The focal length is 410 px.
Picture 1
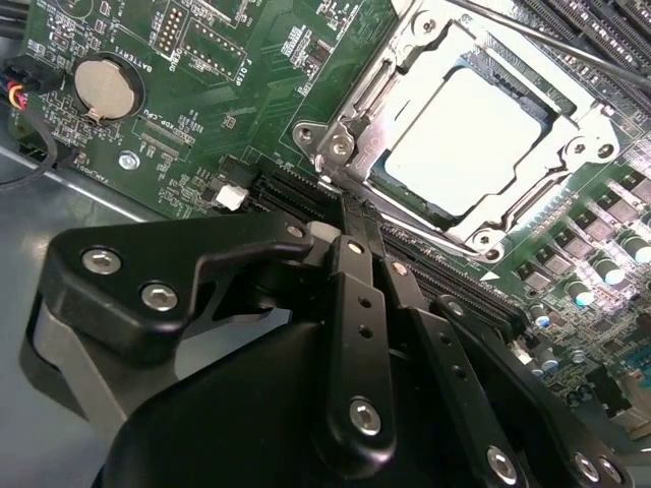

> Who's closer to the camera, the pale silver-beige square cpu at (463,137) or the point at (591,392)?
The pale silver-beige square cpu at (463,137).
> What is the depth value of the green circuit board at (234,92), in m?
0.140 meters.
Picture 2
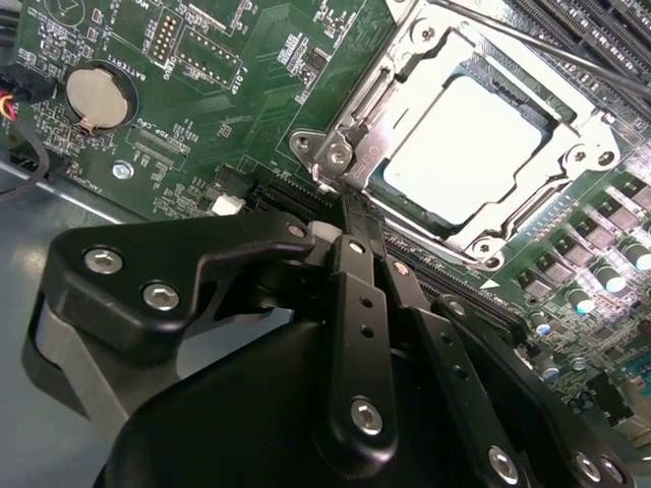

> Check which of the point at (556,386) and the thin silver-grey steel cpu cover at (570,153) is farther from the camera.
The point at (556,386).
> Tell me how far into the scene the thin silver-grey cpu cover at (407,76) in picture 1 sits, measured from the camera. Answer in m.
0.128 meters.
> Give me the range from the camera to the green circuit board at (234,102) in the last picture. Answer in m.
0.138 meters.
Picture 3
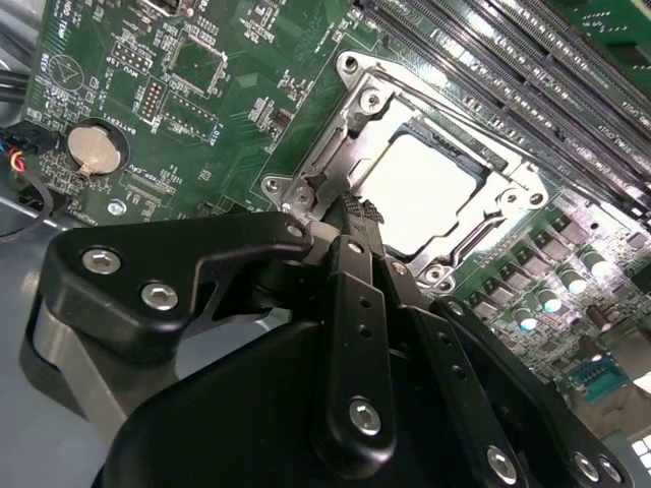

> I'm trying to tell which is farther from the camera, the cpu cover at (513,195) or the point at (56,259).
The cpu cover at (513,195).
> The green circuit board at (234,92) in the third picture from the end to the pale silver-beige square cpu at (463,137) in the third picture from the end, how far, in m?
0.080 meters.
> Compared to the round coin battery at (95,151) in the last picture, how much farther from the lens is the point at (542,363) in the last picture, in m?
0.066 meters.
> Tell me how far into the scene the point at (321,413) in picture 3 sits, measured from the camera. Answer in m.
0.062 meters.
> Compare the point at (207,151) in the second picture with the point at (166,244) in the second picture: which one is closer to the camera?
The point at (166,244) in the second picture.
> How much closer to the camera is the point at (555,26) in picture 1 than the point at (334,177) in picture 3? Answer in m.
0.035 meters.
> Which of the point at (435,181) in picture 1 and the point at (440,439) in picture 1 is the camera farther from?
The point at (435,181) in picture 1.
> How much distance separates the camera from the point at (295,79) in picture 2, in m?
0.133 meters.
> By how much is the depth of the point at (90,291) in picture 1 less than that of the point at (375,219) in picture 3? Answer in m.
0.090 meters.
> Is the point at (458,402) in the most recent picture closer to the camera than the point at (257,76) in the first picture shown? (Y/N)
Y.
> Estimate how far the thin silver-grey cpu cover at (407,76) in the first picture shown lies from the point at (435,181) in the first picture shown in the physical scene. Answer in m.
0.039 meters.
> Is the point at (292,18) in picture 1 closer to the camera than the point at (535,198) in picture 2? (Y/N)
Y.
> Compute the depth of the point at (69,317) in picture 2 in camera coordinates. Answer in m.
0.069 meters.
